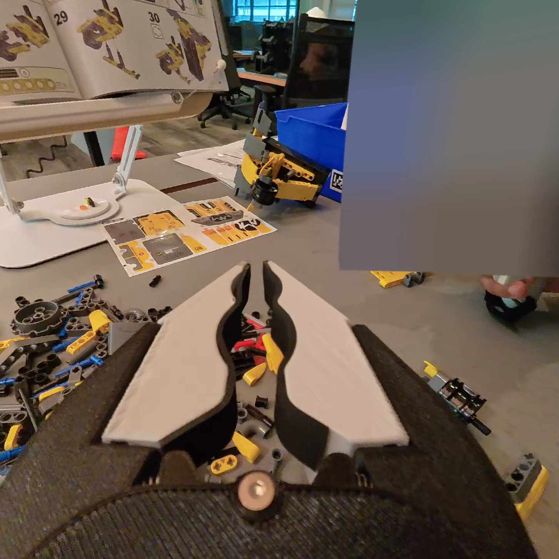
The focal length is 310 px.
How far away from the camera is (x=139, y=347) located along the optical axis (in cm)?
8.3

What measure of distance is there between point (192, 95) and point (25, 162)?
3139 mm

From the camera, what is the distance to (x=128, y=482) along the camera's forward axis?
5.3cm

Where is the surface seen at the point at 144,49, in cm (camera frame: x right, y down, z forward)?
(-12.9, -21.9, 30.1)

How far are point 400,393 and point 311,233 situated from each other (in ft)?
1.144

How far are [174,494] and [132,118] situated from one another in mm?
354

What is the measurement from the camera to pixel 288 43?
223.7 cm

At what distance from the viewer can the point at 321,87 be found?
1993 mm

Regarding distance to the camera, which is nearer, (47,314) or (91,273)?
(47,314)

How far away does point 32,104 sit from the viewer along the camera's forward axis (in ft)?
0.826

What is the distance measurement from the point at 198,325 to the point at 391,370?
0.056m

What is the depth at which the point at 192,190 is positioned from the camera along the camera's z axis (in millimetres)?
496

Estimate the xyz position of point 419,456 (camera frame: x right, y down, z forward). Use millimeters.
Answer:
(28, 35, 61)

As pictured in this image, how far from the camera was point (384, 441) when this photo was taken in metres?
0.064

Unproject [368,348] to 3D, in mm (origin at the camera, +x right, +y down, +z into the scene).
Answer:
(25, 20, 87)

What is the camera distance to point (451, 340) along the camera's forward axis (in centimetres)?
27.7

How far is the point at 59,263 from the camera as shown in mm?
317

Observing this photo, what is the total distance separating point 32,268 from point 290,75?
6.497 feet

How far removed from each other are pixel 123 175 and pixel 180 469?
1.559 ft
